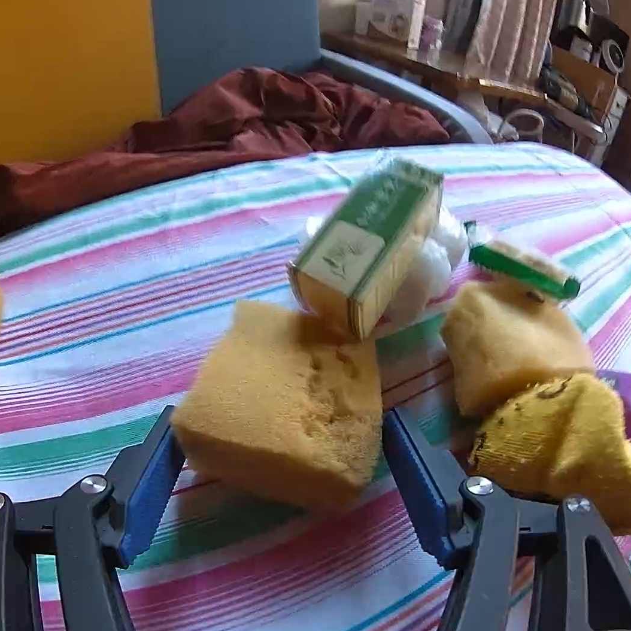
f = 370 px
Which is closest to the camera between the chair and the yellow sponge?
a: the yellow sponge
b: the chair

a: the yellow sponge

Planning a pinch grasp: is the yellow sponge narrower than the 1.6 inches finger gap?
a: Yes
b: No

b: No

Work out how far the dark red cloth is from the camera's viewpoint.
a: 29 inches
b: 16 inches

b: 16 inches

